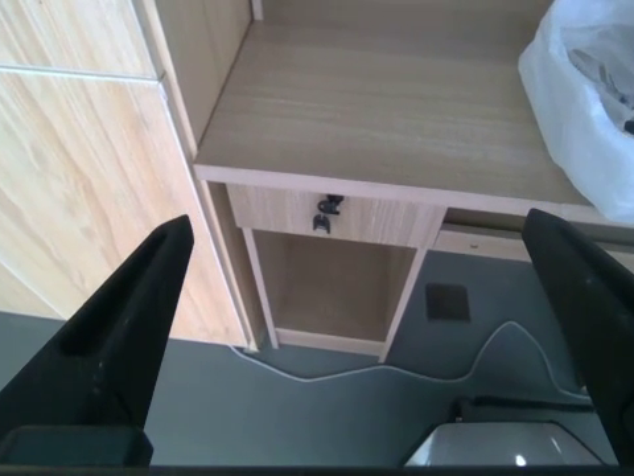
1. is the point at <309, 111> behind the point at <107, 389> depth-wise
Answer in JSON.
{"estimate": true}
2. is the point at <374, 224> behind the point at <544, 374> depth-wise
Answer in JSON.
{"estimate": false}
3. is the point at <231, 332> behind the point at <17, 24> depth-wise
Answer in JSON.
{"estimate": true}
4. Camera-to-point at <563, 246> range? (Unit: millimeters) Roughly is fine. Answer in JSON.
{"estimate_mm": 114}
5. Distance between the point at <563, 246> and the point at <107, 389> please
(Unit: millimeters) Roughly is fine. Answer in JSON.
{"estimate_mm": 111}
6. How much distance lies between the point at <231, 332> and the point at <374, 224>, point to point? (Unit: millimeters) Roughly is fine. Answer in JSON.
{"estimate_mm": 512}
